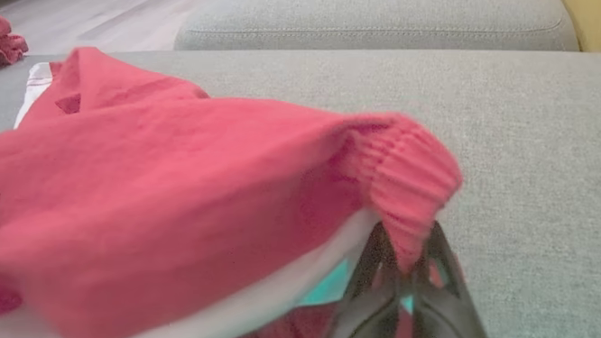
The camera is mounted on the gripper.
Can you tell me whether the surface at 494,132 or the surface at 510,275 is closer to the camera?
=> Of the two, the surface at 494,132 and the surface at 510,275, the one nearest the camera is the surface at 510,275.
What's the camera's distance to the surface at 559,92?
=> The z-distance from the camera to the surface at 559,92 is 26.6 cm.
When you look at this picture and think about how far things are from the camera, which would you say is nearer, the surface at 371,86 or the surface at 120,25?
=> Checking the surface at 371,86 against the surface at 120,25, the one with less depth is the surface at 371,86.
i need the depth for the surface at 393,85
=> Relative to the camera, the surface at 393,85 sits at a depth of 30.3 cm.
